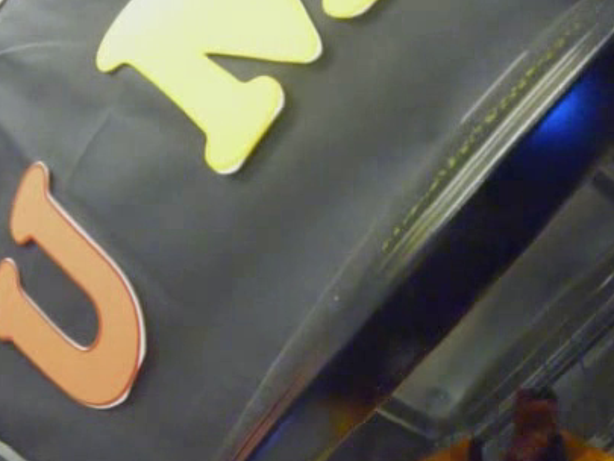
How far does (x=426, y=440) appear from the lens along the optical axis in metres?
0.403

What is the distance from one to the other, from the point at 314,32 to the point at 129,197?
1.001ft

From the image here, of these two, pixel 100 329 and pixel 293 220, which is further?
pixel 100 329

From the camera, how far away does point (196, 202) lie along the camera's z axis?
0.549 metres

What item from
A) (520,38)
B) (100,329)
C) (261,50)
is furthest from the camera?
(100,329)

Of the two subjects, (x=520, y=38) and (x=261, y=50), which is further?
(x=261, y=50)

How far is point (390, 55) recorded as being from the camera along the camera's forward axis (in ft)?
1.488

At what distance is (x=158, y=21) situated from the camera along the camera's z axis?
54.1 cm

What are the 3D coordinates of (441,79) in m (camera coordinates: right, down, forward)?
(0.122, -0.168, 0.439)

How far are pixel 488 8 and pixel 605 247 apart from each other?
303mm

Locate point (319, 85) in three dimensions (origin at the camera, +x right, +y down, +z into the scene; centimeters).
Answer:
(0.4, -16.7, 48.4)

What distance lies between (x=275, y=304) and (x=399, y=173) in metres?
0.209

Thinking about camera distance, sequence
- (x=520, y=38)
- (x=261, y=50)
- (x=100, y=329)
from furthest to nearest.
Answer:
(x=100, y=329) > (x=261, y=50) > (x=520, y=38)

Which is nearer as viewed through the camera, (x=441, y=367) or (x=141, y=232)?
(x=441, y=367)

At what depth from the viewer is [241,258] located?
0.540 m

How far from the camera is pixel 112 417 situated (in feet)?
2.189

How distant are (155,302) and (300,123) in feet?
0.995

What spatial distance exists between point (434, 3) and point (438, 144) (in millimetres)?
167

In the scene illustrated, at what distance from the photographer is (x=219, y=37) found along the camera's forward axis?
516 millimetres

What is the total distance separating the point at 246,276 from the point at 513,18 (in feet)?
1.356

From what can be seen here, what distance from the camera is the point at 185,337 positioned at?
1.924 feet

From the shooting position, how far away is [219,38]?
516mm

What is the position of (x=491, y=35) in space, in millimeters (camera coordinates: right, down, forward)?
(163, -220, 414)
